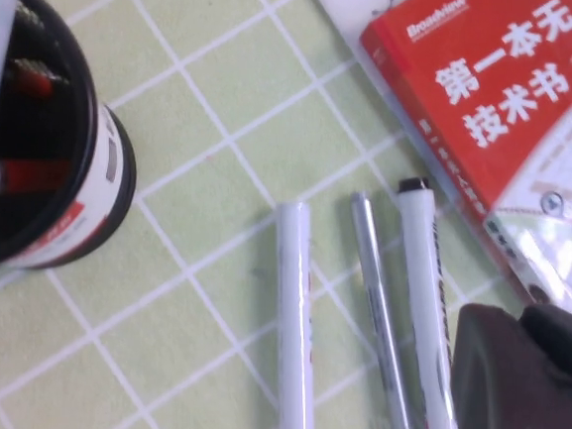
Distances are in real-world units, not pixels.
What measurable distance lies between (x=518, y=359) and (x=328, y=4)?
0.218 m

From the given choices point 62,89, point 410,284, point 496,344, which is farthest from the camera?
point 410,284

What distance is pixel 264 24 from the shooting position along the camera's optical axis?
0.889 ft

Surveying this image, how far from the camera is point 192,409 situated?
0.254 metres

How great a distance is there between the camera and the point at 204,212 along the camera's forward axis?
262 mm

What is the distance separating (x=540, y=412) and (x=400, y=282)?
19.4 centimetres

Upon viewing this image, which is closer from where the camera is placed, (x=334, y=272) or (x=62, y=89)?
(x=62, y=89)

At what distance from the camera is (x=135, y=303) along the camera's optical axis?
256 mm

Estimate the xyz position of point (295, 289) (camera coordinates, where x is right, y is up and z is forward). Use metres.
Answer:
(0.004, -0.032, 0.256)

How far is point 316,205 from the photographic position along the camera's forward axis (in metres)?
0.267

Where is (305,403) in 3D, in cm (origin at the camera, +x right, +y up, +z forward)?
(0.8, -8.1, 25.5)

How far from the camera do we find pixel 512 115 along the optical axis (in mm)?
260

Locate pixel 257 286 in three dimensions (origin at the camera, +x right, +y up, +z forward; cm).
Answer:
(-1.3, -3.2, 26.1)

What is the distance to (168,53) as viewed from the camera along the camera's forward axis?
0.872ft

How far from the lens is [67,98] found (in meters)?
0.234

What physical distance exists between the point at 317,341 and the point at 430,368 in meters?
0.049

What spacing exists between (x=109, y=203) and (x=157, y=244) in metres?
0.040

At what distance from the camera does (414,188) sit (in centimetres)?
25.8

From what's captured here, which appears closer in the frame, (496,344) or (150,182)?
(496,344)

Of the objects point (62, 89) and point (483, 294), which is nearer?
point (62, 89)

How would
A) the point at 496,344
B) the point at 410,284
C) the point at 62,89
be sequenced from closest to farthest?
1. the point at 496,344
2. the point at 62,89
3. the point at 410,284

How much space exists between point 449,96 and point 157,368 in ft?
0.556

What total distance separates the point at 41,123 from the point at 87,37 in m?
0.049
